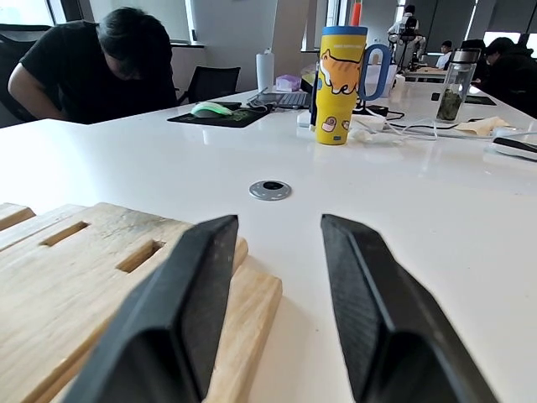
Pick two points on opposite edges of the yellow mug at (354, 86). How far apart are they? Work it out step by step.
True span ≈ 13.0 cm
Opposite edges: (317, 82), (383, 89)
Apparent span = √((383 - 317)² + (89 - 82)²) = 66 px
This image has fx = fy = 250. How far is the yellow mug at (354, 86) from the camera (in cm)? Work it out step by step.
Depth = focal length · true span / apparent span = 250 · 13.0 / 66 = 49.2 cm
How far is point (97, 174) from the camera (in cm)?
39.4
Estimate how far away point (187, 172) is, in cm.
40.2
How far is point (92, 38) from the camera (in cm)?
87.3
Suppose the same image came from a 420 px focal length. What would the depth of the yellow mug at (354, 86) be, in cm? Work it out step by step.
Depth = focal length · true span / apparent span = 420 · 13.0 / 66 = 82.7 cm
